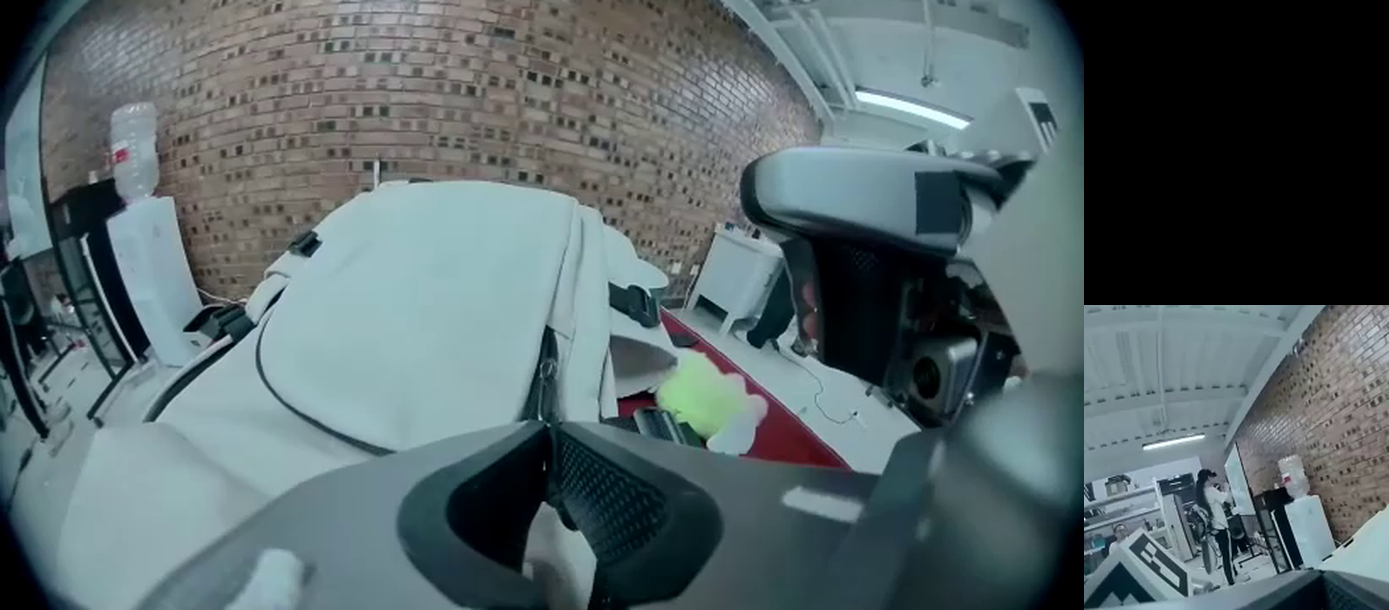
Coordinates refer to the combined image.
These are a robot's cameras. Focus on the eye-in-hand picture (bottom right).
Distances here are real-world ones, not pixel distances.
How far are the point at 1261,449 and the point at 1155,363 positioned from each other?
190.8cm

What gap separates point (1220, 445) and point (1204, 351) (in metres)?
2.77

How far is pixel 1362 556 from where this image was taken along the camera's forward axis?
0.858 ft

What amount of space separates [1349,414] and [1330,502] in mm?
948

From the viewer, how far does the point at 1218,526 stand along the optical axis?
2.48 meters

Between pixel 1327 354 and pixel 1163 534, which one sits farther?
pixel 1163 534

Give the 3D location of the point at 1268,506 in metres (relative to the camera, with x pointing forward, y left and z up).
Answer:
(2.420, -0.366, -0.599)

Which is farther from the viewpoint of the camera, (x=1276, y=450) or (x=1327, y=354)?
(x=1276, y=450)

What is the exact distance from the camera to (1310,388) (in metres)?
1.85

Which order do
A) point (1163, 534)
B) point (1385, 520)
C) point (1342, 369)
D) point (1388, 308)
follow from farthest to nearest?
point (1163, 534), point (1342, 369), point (1388, 308), point (1385, 520)

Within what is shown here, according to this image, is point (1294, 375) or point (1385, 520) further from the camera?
point (1294, 375)

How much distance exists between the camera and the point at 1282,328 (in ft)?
6.93

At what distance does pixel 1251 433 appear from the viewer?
356.5cm

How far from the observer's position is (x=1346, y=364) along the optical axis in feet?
4.51

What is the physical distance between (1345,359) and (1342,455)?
82.4cm

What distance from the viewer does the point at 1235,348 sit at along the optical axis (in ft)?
8.54

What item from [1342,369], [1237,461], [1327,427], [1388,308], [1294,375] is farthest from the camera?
[1237,461]

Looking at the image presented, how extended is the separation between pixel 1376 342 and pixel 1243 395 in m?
2.60

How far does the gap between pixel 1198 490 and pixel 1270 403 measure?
1.47 metres

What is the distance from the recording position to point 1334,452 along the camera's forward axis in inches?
66.03

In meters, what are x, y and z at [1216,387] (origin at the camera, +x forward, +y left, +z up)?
(3.423, 0.362, 1.144)

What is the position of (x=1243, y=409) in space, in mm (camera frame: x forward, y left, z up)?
(3689, -96, 851)

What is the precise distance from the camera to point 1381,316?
98.0 cm
